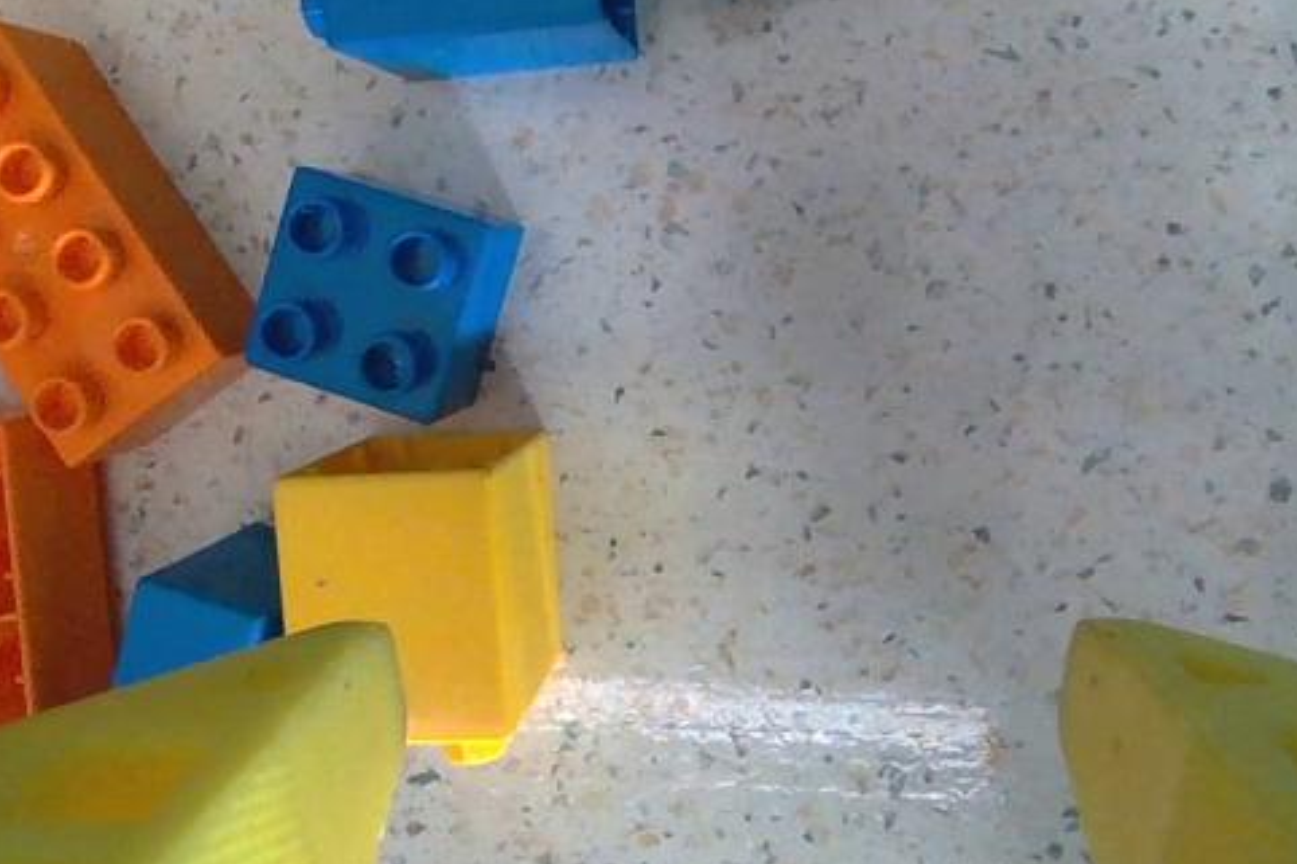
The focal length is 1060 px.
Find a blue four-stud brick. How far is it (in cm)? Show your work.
Position in the image: (383, 289)
Opposite edges: (270, 268), (493, 330)
Size in pixels = sqrt((493 - 270)^2 + (330 - 268)^2) = 231 px
True size: about 3.4 cm
Depth = focal length * true size / size in pixels = 1060 * 3.4 / 231 = 15.6 cm
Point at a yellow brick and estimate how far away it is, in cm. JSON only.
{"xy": [421, 536], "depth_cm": 14.4}
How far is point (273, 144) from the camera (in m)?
0.18
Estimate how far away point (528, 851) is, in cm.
17.7
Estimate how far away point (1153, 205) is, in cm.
16.4
